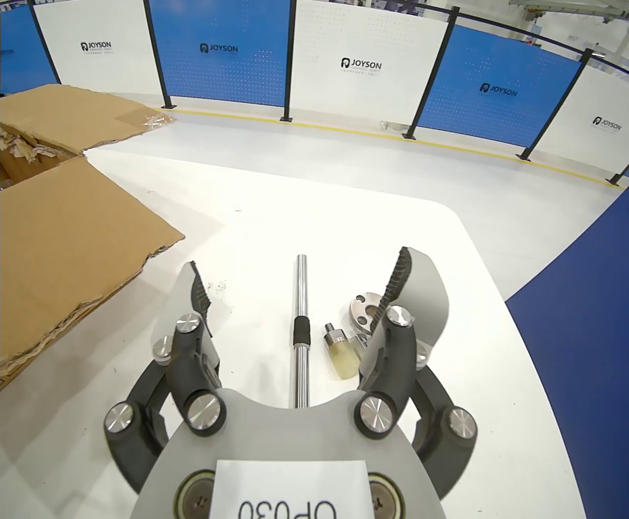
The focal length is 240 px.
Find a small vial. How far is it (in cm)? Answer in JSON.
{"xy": [339, 351], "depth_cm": 25.1}
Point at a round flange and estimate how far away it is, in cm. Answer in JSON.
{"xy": [362, 307], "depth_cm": 28.5}
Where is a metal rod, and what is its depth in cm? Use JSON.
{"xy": [302, 294], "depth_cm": 31.2}
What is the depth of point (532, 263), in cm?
134.5
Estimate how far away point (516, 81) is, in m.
2.038
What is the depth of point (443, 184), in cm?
189.5
